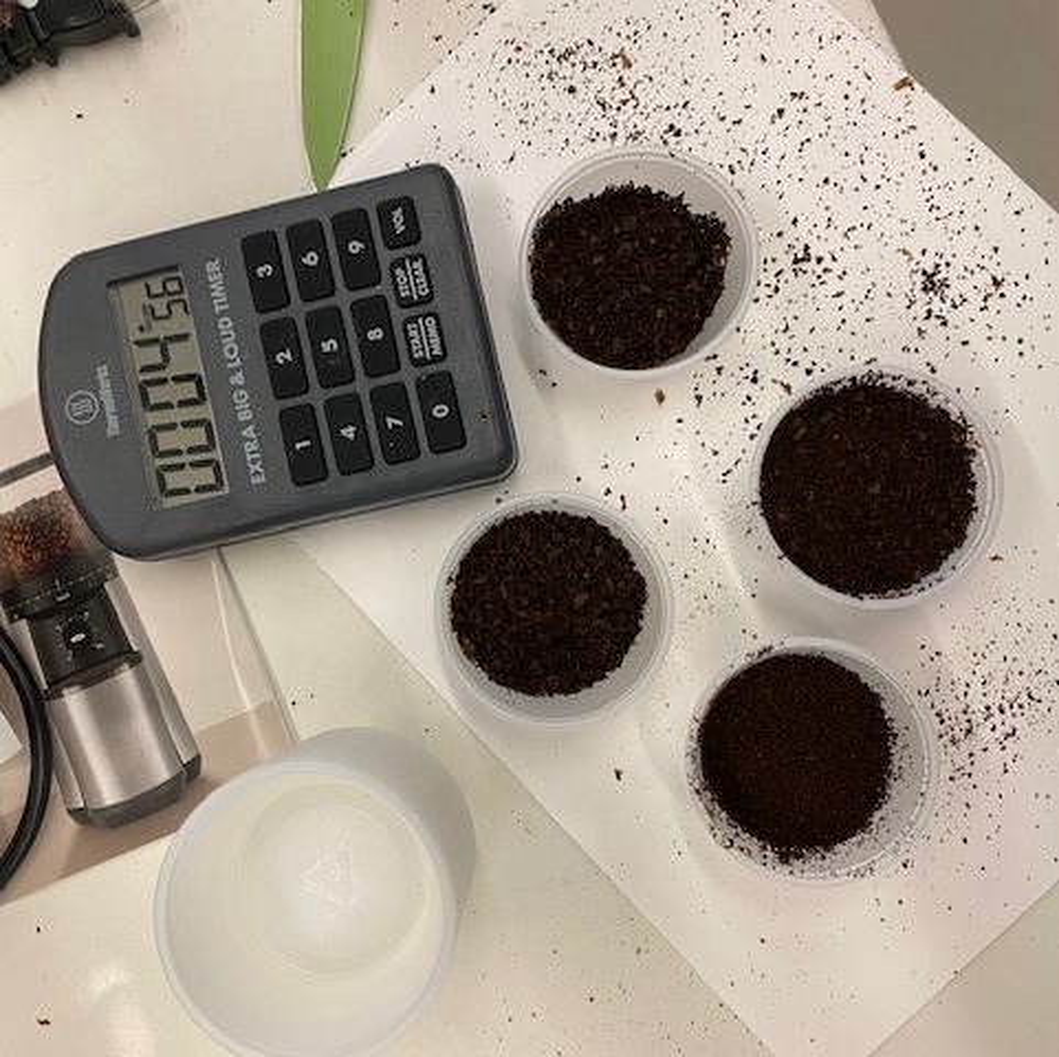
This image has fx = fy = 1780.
Estimate the real-world distance between the cup of fine ground coffee at 811,760 and the timer keypad at 362,353. Give it in cm. 15.1
I want to know how far the timer keypad at 362,353 is from the camera. Give it in cm. 43.1
Please give distance of the digital kitchen timer at 274,368 from the timer display digits at 170,388. Give it in cm. 2.6
